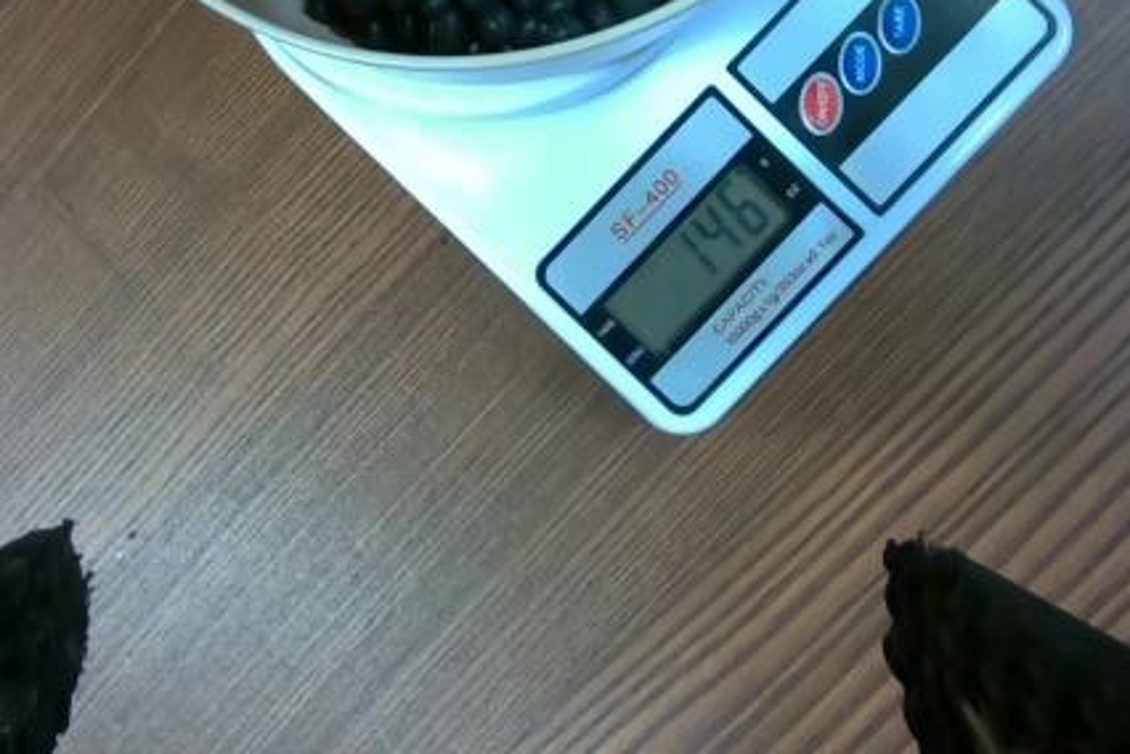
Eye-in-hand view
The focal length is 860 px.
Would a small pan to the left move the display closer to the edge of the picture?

Yes

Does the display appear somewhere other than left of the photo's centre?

Yes

